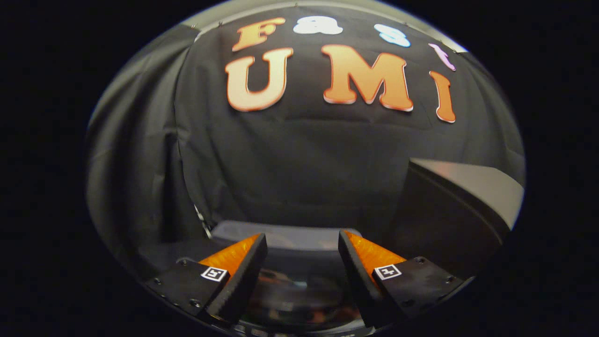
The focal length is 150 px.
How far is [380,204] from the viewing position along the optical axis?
576mm

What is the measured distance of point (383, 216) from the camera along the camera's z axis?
23.32 inches

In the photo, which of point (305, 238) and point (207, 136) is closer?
point (305, 238)

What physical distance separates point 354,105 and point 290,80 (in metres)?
0.259

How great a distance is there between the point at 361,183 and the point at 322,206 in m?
0.192

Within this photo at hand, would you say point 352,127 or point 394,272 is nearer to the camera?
point 394,272

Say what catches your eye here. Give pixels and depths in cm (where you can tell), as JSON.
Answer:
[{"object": "washing machine", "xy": [299, 243], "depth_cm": 35.8}, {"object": "lid", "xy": [463, 196]}]

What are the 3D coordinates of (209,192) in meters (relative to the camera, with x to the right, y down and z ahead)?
(-0.485, 0.107, 0.691)

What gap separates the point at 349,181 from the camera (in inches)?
22.21

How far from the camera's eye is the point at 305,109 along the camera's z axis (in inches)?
19.63

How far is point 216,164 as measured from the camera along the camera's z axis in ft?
2.125

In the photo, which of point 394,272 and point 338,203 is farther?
point 338,203

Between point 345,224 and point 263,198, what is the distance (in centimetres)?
39.1

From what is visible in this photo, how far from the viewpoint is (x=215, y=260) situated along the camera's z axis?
0.083 metres

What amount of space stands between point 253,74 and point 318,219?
0.764 metres

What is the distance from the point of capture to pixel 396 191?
0.545 metres

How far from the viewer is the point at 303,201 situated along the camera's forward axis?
0.623 metres

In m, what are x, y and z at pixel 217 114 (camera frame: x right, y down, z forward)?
(-0.379, -0.304, 0.558)
